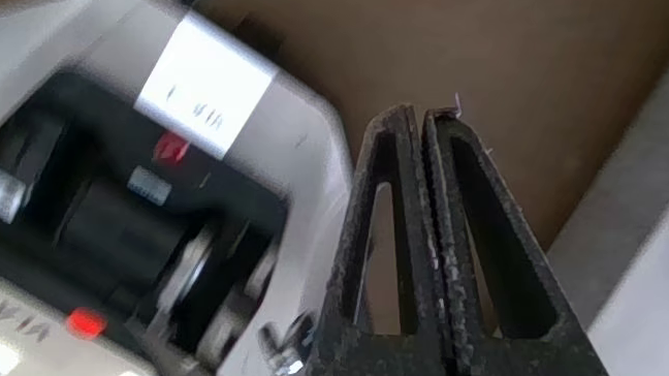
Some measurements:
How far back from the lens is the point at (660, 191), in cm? 67.6 cm
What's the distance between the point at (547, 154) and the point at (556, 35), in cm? 15.2 cm
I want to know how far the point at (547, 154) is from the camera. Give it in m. 0.860 m
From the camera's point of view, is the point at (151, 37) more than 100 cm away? No
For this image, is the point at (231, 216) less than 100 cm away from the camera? Yes
